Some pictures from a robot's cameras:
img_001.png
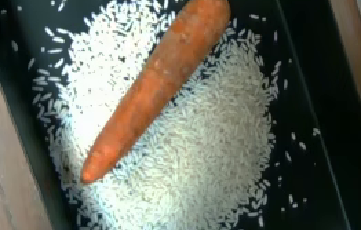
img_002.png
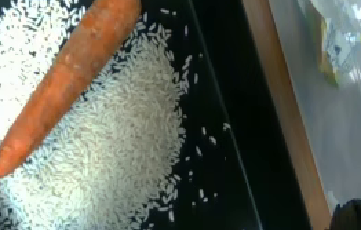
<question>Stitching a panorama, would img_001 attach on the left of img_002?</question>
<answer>yes</answer>
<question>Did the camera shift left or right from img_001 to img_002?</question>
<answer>right</answer>
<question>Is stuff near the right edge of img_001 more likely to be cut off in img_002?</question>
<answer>no</answer>
